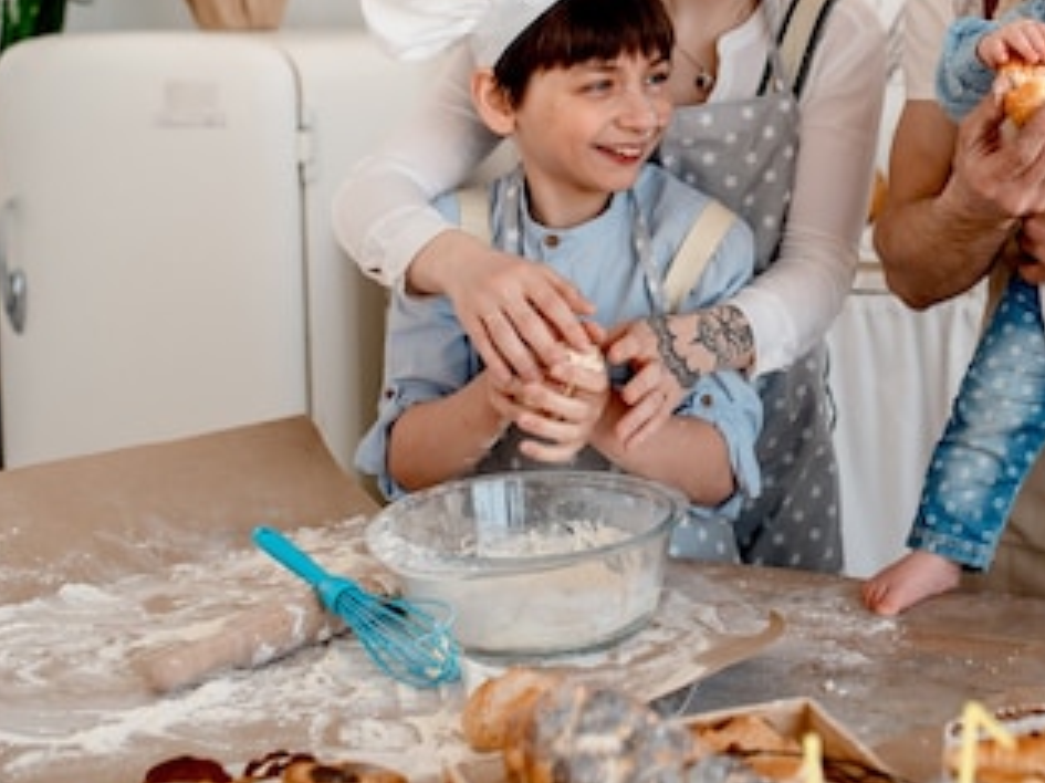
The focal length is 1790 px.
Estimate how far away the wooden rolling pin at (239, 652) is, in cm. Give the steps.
Endpoints: (138, 678), (330, 613)
Real size ≈ 13.4 cm
Size in pixels = sqrt((330 - 138)^2 + (678 - 613)^2) = 203 px
Distance = focal length * real size / size in pixels = 1790 * 13.4 / 203 = 118.2 cm
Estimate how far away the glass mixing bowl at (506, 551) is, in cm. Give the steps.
Endpoints: (365, 533), (682, 519)
Real size ≈ 21.8 cm
Size in pixels = sqrt((682 - 365)^2 + (533 - 519)^2) = 317 px
Distance = focal length * real size / size in pixels = 1790 * 21.8 / 317 = 123.1 cm
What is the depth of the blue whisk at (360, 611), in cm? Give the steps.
Endpoints: (250, 535), (459, 679)
Real size ≈ 16.8 cm
Size in pixels = sqrt((459 - 250)^2 + (679 - 535)^2) = 254 px
Distance = focal length * real size / size in pixels = 1790 * 16.8 / 254 = 118.4 cm
